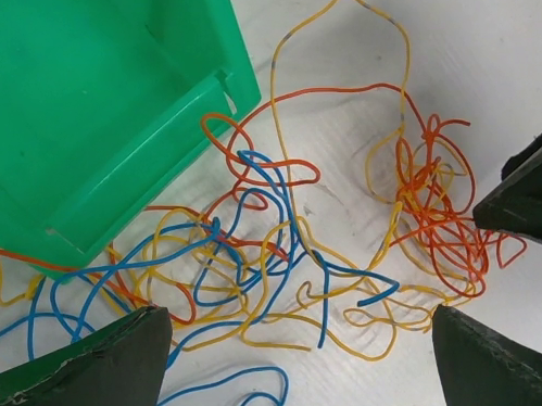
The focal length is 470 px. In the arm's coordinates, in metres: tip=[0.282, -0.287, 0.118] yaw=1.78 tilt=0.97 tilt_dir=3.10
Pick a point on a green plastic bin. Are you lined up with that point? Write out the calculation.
Green plastic bin: at (27, 100)
Going straight down, the gripper lands at: (233, 305)
Error right in the picture: about -0.097 m
Error up in the picture: about 0.096 m
Picture right, in the arm's axes = (cos(yaw), sin(yaw)) = (cos(1.78), sin(1.78)) = (-0.208, 0.978)
Picture up, in the arm's axes = (-sin(yaw), cos(yaw)) = (-0.978, -0.208)
Move = error right * picture right + error up * picture up = -0.097 * (-0.208, 0.978) + 0.096 * (-0.978, -0.208) = (-0.074, -0.115) m
New position = tip + move = (0.282, -0.287) + (-0.074, -0.115) = (0.208, -0.402) m
Distance to move = sqrt((-0.074)^2 + (-0.115)^2) = 0.137 m
Lined up (within 0.02 m)? 0.137 >= 0.02, so no
